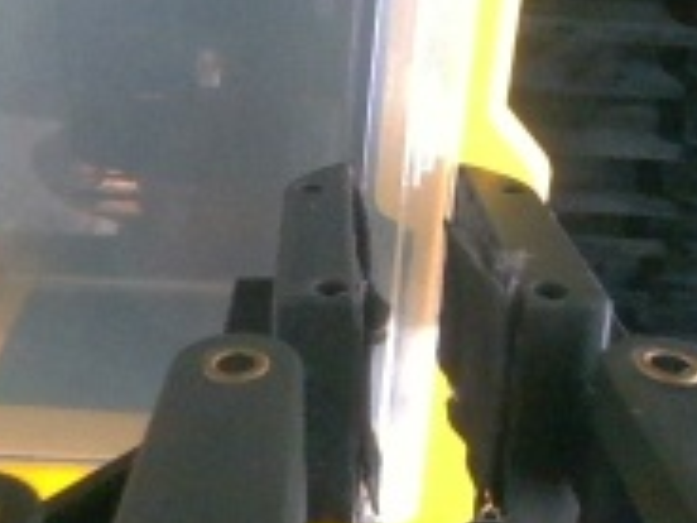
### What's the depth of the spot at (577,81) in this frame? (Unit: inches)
75.7 inches

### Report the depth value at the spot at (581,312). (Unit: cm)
7.7 centimeters

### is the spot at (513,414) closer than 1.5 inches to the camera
Nope

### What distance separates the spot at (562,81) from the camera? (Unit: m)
1.917 meters

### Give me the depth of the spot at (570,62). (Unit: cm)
190.3 centimeters

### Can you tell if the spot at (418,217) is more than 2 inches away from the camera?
Yep

